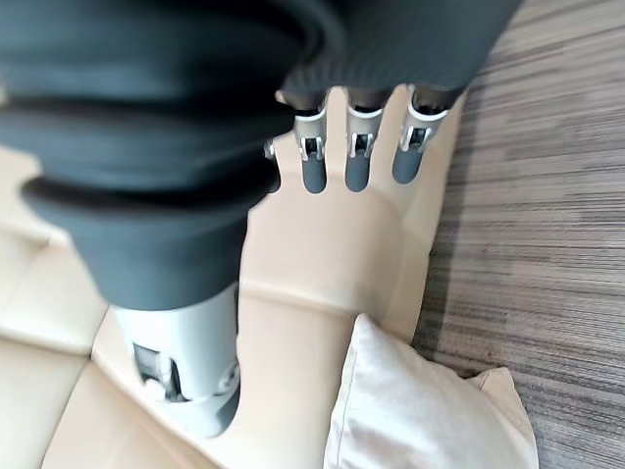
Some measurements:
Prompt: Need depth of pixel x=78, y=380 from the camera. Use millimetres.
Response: 616mm

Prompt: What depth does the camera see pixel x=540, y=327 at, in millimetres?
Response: 540mm

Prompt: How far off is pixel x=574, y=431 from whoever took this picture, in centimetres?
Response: 46.2cm

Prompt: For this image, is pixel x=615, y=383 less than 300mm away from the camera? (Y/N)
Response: N

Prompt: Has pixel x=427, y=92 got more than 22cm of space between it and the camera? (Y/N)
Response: N

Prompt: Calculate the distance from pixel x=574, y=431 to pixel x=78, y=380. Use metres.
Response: 0.894m

